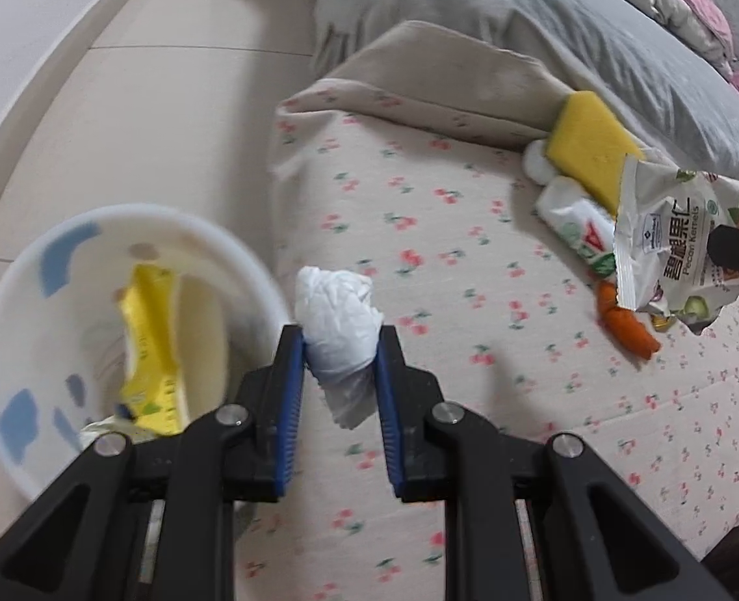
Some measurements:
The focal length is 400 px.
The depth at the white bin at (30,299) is 180 millimetres.
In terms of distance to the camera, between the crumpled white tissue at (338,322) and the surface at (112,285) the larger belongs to the surface at (112,285).
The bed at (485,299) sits 233 millimetres from the camera.
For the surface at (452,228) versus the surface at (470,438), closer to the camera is the surface at (470,438).
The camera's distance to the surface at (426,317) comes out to 216 millimetres.
